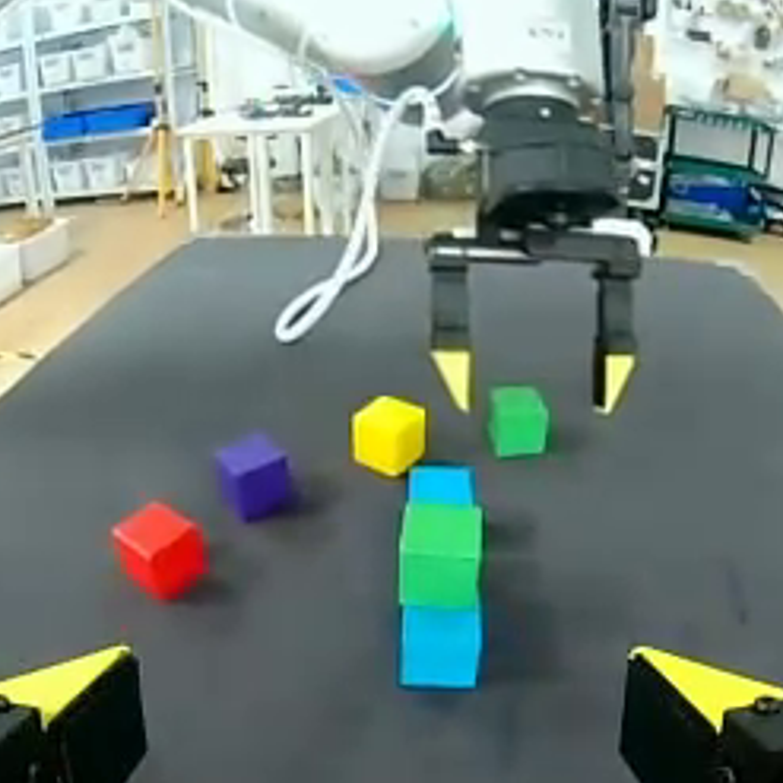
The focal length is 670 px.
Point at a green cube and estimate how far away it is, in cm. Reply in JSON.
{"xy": [439, 534], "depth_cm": 25.0}
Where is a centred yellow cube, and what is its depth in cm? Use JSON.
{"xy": [391, 429], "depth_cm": 36.8}
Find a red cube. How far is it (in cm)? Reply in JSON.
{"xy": [156, 543], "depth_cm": 28.3}
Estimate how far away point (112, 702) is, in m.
0.092
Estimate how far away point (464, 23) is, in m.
0.371
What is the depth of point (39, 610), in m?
0.280
